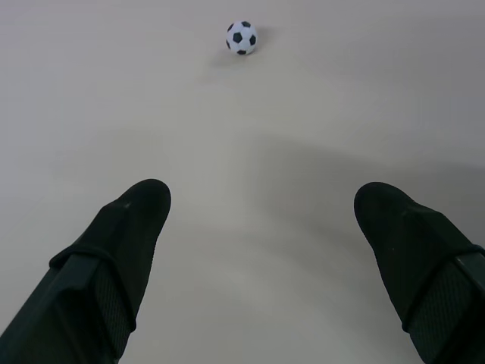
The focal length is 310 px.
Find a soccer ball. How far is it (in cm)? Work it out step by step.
Location: (242, 38)
Endpoints: (241, 21), (241, 54)
Span in the image = 54 - 21 = 33 px
Physical span ≈ 2.3 cm
Distance = focal length * physical span / span in the image = 310 * 2.3 / 33 = 21.6 cm
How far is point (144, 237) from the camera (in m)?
0.082
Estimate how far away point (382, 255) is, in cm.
9.0
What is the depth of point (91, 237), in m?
0.067
